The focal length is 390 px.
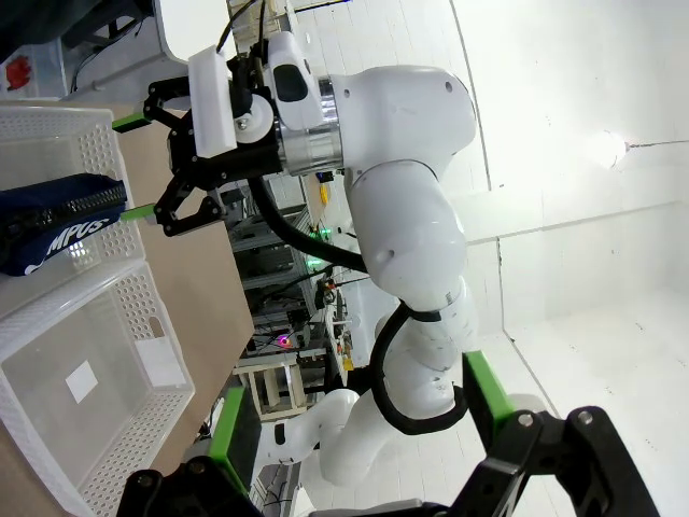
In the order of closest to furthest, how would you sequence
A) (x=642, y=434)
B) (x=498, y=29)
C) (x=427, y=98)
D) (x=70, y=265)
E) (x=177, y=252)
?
(x=427, y=98), (x=70, y=265), (x=177, y=252), (x=642, y=434), (x=498, y=29)

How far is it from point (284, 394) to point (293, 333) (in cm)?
57.6

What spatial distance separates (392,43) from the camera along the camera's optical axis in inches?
117.88

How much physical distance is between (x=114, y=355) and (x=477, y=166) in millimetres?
3404

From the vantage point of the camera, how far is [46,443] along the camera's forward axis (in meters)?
0.32

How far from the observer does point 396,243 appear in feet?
1.07

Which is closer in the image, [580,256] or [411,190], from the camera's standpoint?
[411,190]

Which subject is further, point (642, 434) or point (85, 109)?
point (642, 434)

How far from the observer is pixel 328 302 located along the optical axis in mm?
2304

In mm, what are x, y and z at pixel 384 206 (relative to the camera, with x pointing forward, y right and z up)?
(333, 42, 53)

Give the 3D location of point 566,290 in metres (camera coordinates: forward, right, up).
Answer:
(3.606, 2.411, -0.244)

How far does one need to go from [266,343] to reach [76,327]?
2049mm

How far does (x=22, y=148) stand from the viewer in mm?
340

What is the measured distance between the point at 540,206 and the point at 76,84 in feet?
12.11

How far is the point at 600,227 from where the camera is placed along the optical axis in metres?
3.34

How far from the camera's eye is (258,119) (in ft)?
0.94

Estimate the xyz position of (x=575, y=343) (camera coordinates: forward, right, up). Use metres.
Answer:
(3.268, 2.324, -0.740)

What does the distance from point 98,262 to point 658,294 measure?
4.97m

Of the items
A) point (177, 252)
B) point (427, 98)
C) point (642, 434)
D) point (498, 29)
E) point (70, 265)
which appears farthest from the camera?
point (498, 29)

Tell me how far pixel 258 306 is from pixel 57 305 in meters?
2.16

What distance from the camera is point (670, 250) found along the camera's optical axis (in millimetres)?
3297

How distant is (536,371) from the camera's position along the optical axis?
3.14m

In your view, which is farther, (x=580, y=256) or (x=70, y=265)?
(x=580, y=256)
